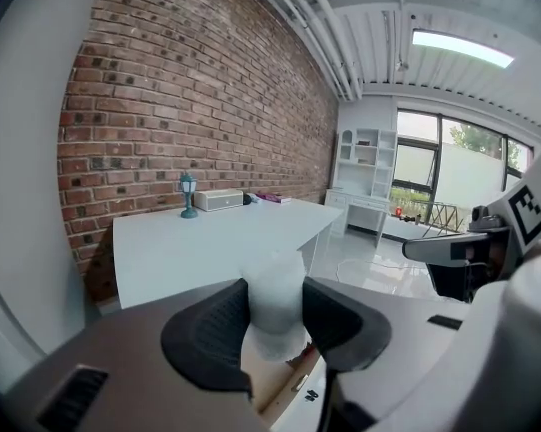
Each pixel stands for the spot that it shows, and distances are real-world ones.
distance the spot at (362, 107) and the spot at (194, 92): They're about 10.2 feet apart.
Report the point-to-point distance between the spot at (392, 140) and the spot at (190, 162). Roughly 9.6 feet.
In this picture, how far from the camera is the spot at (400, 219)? 7.9 feet, roughly.
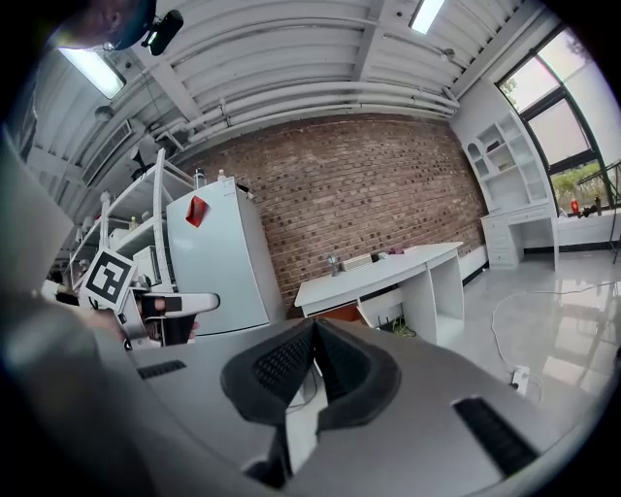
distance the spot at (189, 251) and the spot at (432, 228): They're about 7.2 feet apart.
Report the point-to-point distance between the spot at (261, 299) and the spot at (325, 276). Roughly 2.3 feet.
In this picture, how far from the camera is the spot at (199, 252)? 2.2 feet, roughly.
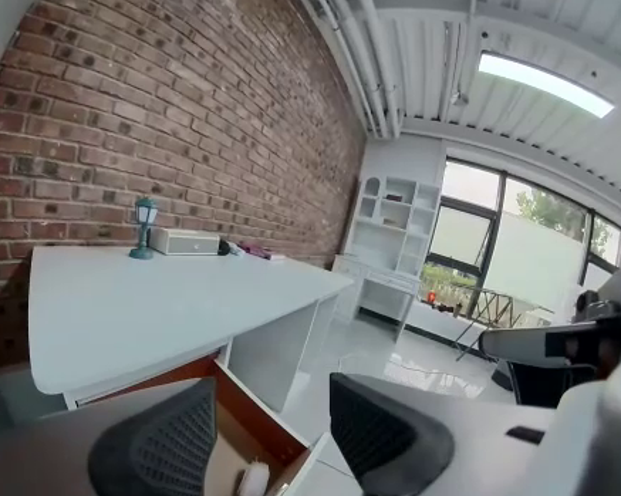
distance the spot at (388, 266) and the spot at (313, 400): They're about 6.9 feet apart.
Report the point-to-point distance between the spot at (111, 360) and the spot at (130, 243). Roughly 2.1 feet.
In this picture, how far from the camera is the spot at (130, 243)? 2.0 feet, roughly.
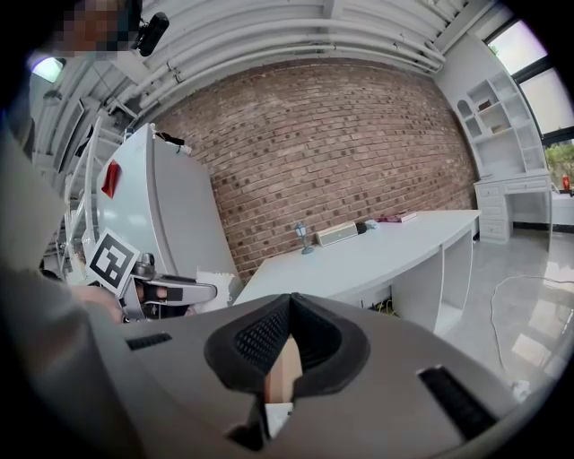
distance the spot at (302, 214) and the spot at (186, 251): They're about 2.3 feet apart.
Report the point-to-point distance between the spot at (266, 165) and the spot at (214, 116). Roughly 2.3 feet.
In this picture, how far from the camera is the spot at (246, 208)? 3.0 feet, roughly.
